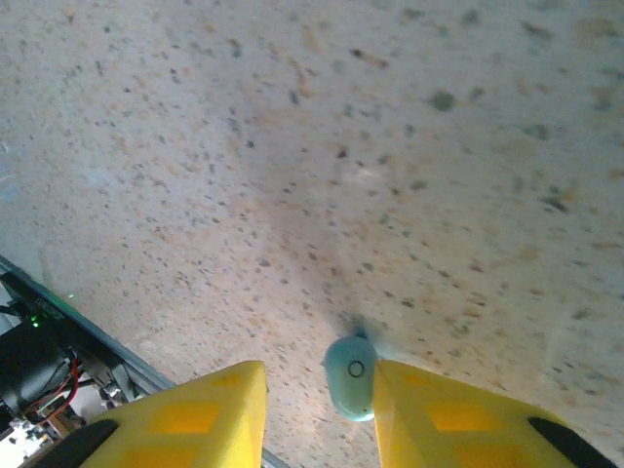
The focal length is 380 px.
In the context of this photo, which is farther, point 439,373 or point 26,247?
point 26,247

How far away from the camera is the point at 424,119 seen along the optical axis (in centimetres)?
6.5

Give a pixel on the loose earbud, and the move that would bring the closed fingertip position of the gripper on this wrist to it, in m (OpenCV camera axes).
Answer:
(351, 378), offset (0.009, 0.003, 0.009)

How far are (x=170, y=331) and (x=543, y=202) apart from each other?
0.181 m

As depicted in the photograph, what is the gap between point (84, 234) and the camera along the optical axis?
0.197 metres

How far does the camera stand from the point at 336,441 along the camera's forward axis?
0.148m

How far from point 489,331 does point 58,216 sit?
22.2cm

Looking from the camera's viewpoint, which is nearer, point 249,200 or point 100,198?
point 249,200

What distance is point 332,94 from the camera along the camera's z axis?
0.073 m

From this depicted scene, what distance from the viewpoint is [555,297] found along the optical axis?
2.67 inches

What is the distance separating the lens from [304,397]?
144 mm

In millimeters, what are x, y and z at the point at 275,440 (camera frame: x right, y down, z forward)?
(-19, 99, 186)

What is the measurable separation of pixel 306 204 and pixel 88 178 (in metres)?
0.115

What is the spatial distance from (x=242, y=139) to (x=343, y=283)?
4.4cm

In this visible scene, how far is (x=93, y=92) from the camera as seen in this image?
0.123 metres

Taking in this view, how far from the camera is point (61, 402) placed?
343 millimetres

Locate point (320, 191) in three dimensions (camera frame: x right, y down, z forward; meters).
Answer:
(0.002, -0.011, 0.088)

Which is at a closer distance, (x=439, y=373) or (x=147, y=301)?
(x=439, y=373)
